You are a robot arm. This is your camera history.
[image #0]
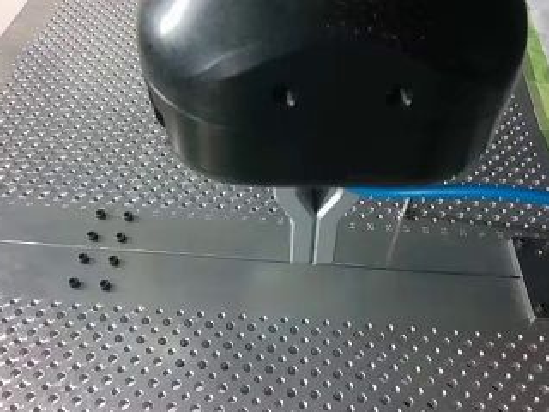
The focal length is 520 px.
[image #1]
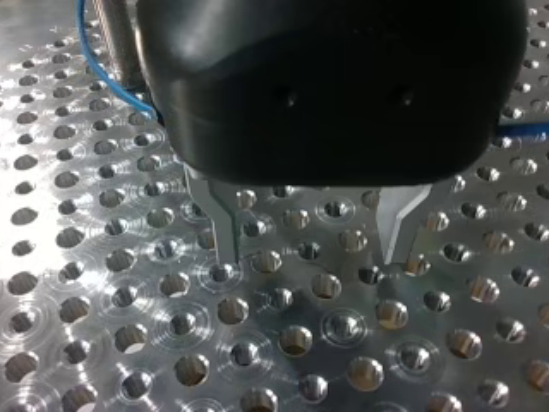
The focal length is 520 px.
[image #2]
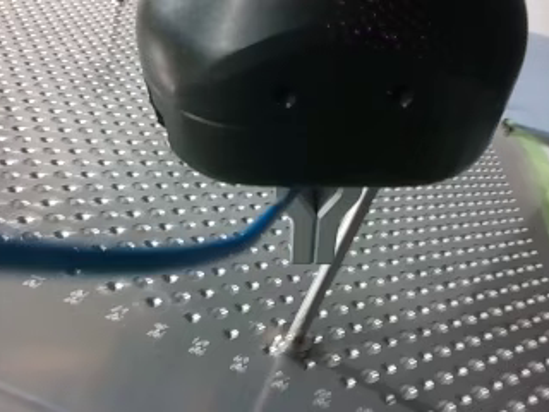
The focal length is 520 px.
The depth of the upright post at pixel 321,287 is 231 mm.
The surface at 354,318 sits 284 mm from the camera.
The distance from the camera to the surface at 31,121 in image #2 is 354 mm.
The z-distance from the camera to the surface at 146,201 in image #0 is 591 mm.
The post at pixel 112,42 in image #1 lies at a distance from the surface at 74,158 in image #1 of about 51 mm.
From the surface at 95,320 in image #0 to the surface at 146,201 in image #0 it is 154 mm.
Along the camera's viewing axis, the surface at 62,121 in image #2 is 370 mm out.
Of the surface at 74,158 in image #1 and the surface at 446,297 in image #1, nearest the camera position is the surface at 446,297 in image #1.
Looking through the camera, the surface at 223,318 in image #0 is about 491 mm away.
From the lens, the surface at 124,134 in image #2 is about 383 mm away.
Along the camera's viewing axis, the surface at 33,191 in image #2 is 290 mm out.
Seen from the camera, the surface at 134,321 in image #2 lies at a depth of 233 mm.
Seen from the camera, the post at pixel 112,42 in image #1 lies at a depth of 211 mm.
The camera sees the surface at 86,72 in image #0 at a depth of 757 mm.
